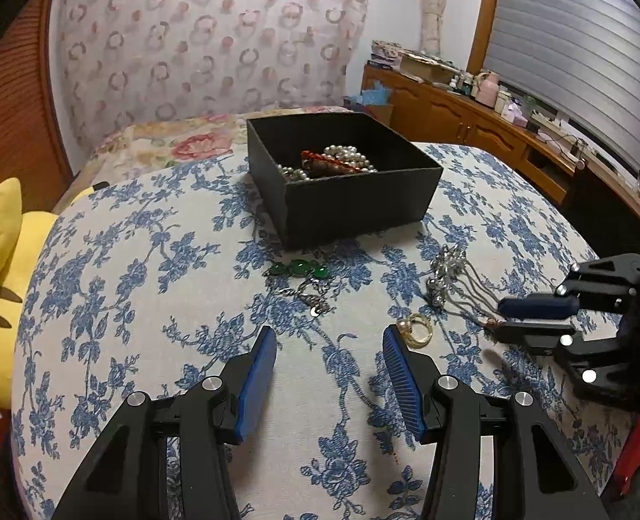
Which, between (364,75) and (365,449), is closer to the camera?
(365,449)

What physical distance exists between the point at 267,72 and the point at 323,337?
2088mm

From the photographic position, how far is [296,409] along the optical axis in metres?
0.118

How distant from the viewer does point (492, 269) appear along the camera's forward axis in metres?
0.197

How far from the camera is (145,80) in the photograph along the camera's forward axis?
4.070 ft

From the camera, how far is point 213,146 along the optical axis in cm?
92.3

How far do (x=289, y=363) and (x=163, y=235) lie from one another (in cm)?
14.3

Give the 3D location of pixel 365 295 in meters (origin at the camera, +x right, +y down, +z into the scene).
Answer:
(0.029, 0.022, 0.169)

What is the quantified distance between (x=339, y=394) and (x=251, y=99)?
2.123 metres

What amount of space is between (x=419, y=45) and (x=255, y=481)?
2.530m

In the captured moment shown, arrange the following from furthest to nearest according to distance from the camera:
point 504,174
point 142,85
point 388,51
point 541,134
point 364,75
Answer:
point 364,75 > point 388,51 > point 142,85 > point 541,134 > point 504,174

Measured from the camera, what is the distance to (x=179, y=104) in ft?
4.932

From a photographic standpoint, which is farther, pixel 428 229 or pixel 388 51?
pixel 388 51

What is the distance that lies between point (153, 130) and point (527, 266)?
1407 millimetres

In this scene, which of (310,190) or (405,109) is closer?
(310,190)

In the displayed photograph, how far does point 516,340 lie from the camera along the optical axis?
127mm

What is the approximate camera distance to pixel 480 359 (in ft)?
0.461

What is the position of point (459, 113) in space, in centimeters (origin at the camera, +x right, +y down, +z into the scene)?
(79.8, -86.0, 123.0)

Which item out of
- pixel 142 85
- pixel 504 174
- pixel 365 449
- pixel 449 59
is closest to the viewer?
pixel 365 449

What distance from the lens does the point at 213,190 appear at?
0.761 ft

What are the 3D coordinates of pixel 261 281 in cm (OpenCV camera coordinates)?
(-3.7, 1.4, 16.9)

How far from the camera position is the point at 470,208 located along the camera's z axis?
257mm

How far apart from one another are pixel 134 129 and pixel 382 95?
5.308 feet
